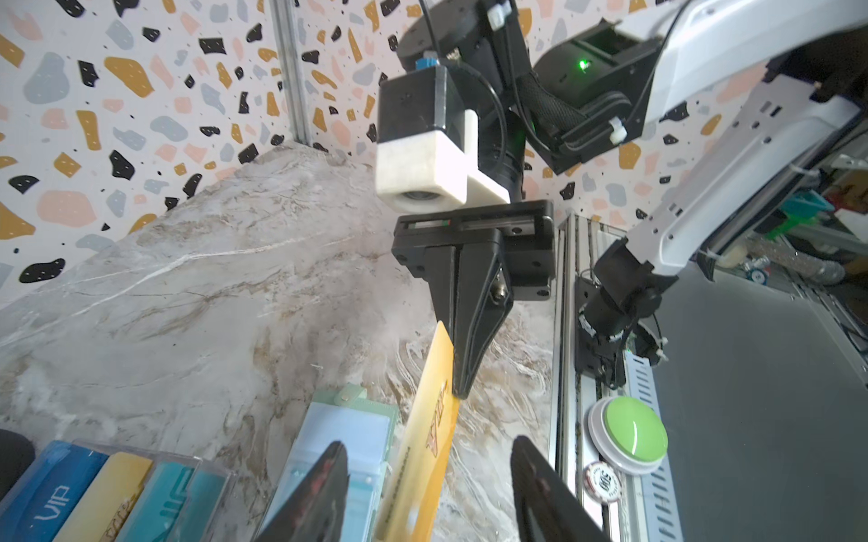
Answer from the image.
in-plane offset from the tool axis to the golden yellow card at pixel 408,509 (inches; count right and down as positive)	-0.3, 1.6
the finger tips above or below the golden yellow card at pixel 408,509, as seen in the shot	above
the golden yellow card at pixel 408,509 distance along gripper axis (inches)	0.4
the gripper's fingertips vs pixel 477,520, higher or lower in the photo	higher
